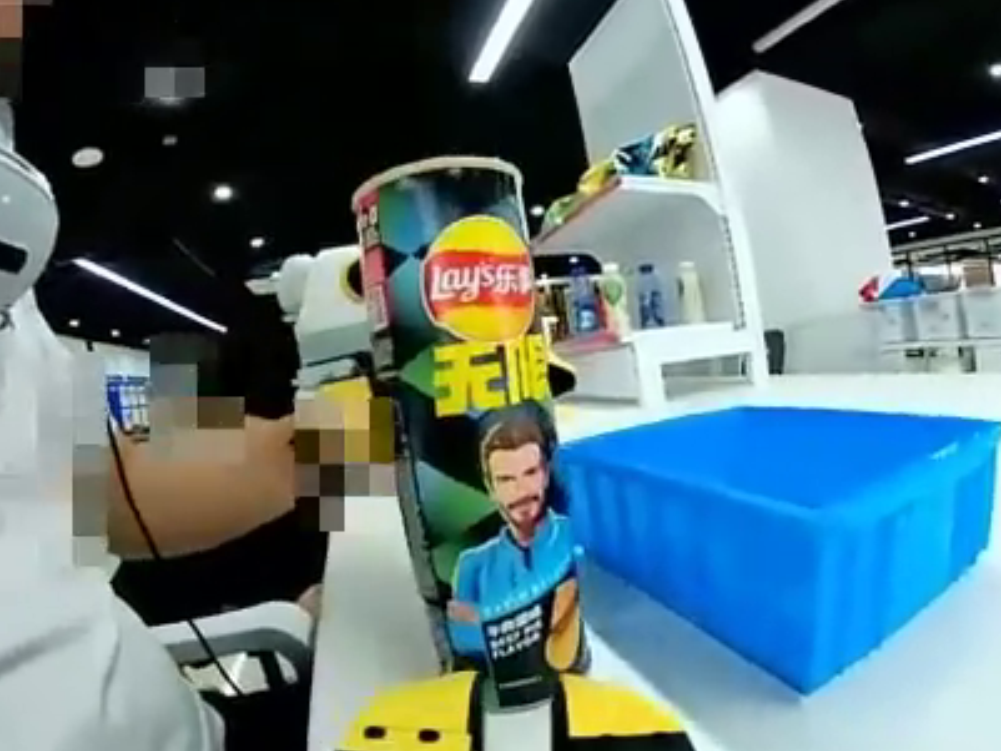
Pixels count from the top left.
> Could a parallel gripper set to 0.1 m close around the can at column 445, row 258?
Yes.
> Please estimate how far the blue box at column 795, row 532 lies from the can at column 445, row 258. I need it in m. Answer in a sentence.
The can at column 445, row 258 lies at a distance from the blue box at column 795, row 532 of about 0.144 m.
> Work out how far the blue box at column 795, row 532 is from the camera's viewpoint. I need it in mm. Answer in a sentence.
From where the picture was taken, the blue box at column 795, row 532 is about 149 mm away.
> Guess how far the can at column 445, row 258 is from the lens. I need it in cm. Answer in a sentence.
The can at column 445, row 258 is at a depth of 16.5 cm.
